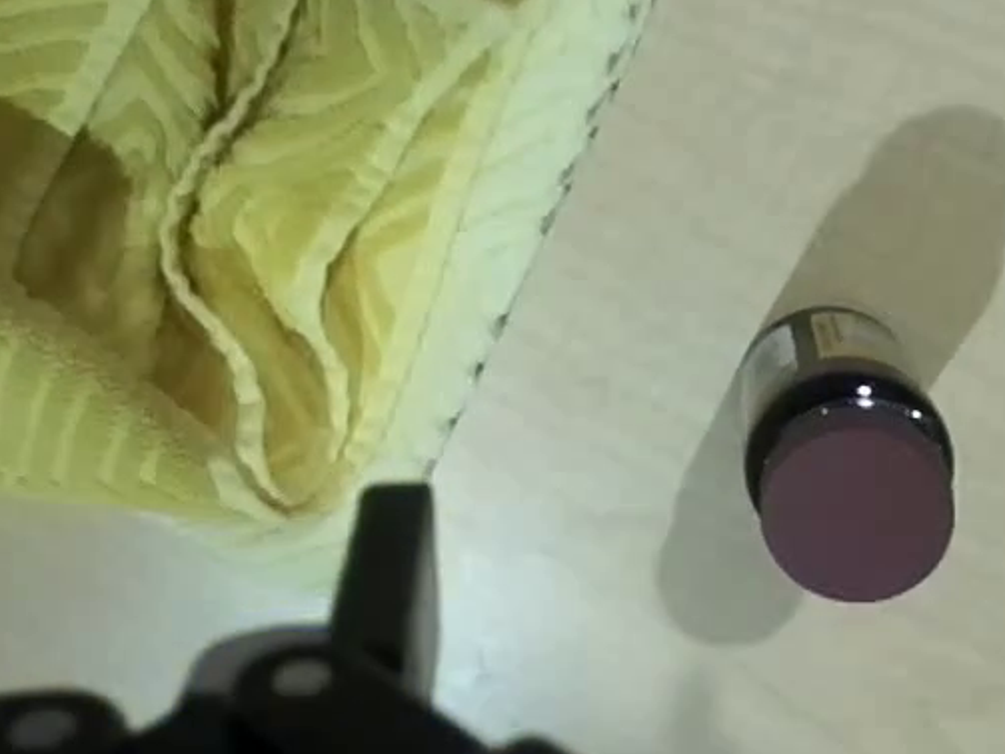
Query: If the dark reddish-brown round cap near <852, 475> gets towed away from the middle of the image, which side goes first, left or right?
Result: right
Query: To hold on to the dark reddish-brown round cap near <852, 475> with a single half-width crop, which side should I cut away, right or left?
Result: left
